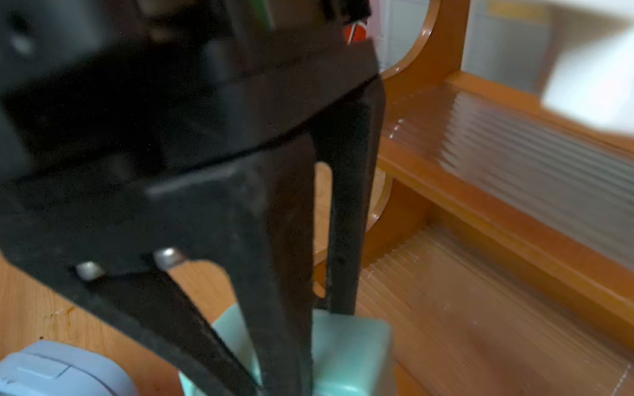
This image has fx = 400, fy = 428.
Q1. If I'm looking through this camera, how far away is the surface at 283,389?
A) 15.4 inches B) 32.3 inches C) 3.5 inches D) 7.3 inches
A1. C)

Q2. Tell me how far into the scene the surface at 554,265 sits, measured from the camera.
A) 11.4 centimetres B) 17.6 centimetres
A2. B)

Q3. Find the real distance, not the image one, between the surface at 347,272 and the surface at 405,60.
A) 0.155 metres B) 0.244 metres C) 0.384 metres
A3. B)

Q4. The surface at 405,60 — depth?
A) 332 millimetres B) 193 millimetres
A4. A)

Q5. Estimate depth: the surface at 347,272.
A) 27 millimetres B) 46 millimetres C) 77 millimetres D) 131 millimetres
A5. D)

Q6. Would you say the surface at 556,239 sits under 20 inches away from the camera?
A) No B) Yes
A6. B)

